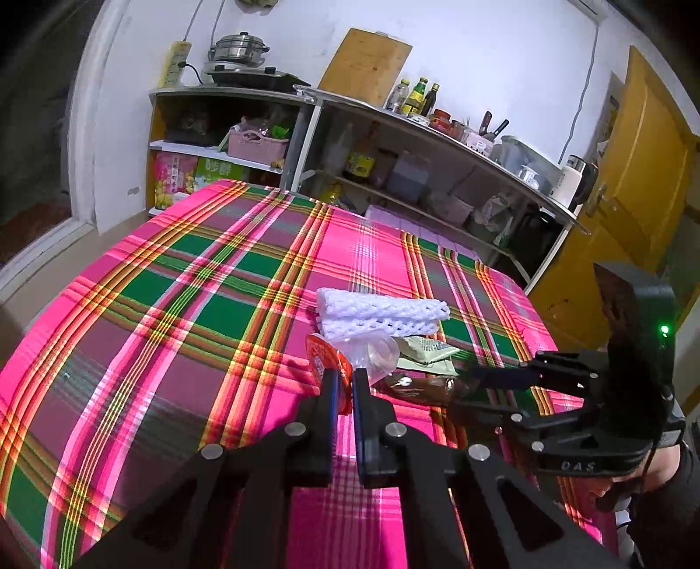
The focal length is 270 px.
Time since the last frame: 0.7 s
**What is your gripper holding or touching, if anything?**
Apparently a red-orange item at its tips

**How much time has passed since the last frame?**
It has been 0.7 s since the last frame.

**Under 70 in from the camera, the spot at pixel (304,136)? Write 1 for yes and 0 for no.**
1

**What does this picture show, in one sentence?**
Black gripper jaws reach over a plaid-covered table with a few small items on it, in a room with kitchen shelves along the back wall.

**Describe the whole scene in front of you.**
A table covered with a bright pink, green and yellow plaid cloth fills most of the view, with a small group of items on it, including a white netted foam piece, a clear plastic item and some wrappers. Behind it, shelves and a counter hold bottles, a metal pot, a cutting board and other kitchen things, and a yellow-brown door stands at the right. Black gripper jaws reach in from the bottom, and another black gripper device with a green light is at the right, near a person's hand.

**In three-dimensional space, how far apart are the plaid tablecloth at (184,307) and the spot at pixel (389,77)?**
50.1 in

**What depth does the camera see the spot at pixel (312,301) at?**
9.1 in

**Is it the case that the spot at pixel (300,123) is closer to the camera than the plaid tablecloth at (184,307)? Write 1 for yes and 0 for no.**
0

